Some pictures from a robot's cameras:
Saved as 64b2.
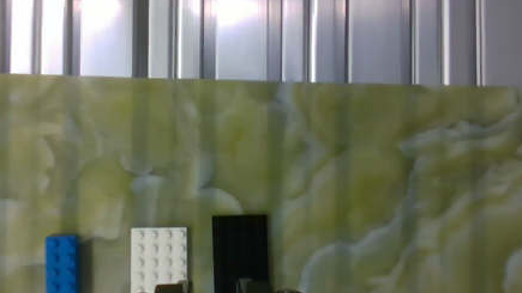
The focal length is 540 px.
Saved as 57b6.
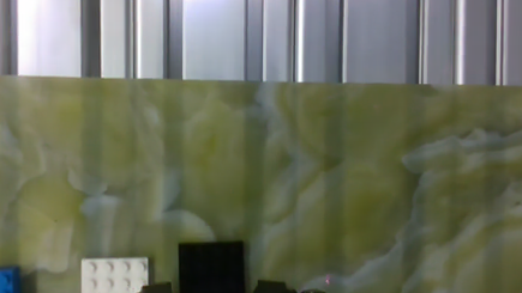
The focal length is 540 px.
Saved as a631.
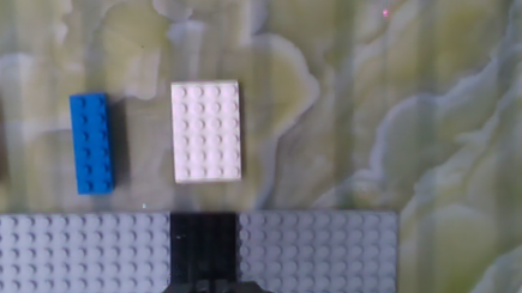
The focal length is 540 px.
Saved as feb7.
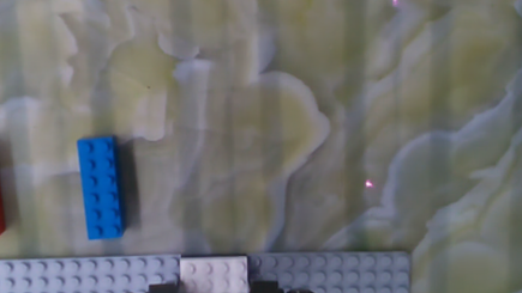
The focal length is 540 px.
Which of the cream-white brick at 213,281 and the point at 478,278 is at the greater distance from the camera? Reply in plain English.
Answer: Between the cream-white brick at 213,281 and the point at 478,278, the one lying at greater depth is the point at 478,278.
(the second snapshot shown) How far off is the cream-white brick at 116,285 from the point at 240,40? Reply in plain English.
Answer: The segment joining the point at 240,40 and the cream-white brick at 116,285 has a length of 0.135 metres.
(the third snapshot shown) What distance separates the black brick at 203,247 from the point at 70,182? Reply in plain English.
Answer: As the crow flies, the black brick at 203,247 to the point at 70,182 is 0.072 metres.
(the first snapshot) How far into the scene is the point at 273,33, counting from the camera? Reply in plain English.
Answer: The camera sees the point at 273,33 at a depth of 0.325 metres.
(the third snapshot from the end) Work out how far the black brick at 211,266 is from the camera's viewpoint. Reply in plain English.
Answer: The depth of the black brick at 211,266 is 0.262 metres.
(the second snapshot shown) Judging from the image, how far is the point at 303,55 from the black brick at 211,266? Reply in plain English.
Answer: The Euclidean distance from the point at 303,55 to the black brick at 211,266 measures 0.113 metres.
